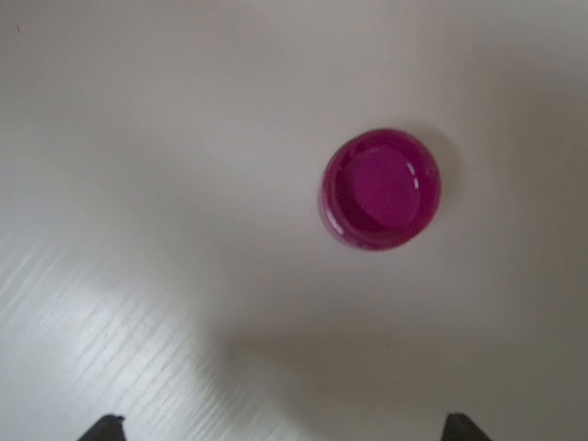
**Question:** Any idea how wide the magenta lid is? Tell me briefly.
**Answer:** Somewhere near 3.8 centimetres.

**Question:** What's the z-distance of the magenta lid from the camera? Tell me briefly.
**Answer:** 12.4 centimetres, roughly.

